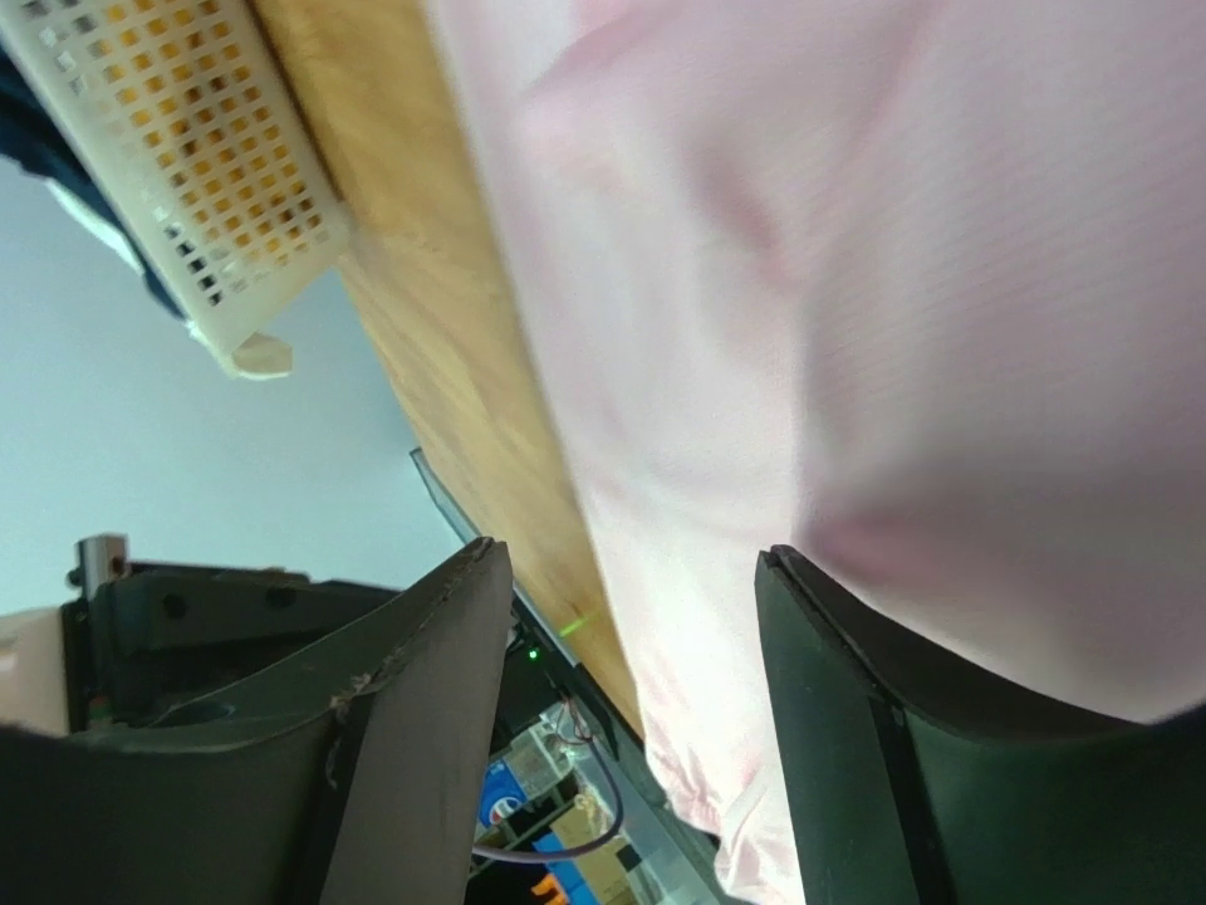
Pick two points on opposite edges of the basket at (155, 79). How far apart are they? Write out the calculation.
Physical size ~ 10.9 cm
Edges: (96, 181), (274, 62)
Apparent size = sqrt((274 - 96)**2 + (181 - 62)**2) = 214 px
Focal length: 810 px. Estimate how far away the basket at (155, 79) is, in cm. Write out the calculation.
Distance from the camera = focal length * physical size / apparent size = 810 * 10.9 / 214 = 41.3 cm
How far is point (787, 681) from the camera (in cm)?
11.8
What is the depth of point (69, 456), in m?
0.72
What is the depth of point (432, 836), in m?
0.10
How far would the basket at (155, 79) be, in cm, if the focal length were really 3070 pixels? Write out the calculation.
Distance from the camera = focal length * physical size / apparent size = 3070 * 10.9 / 214 = 156.4 cm
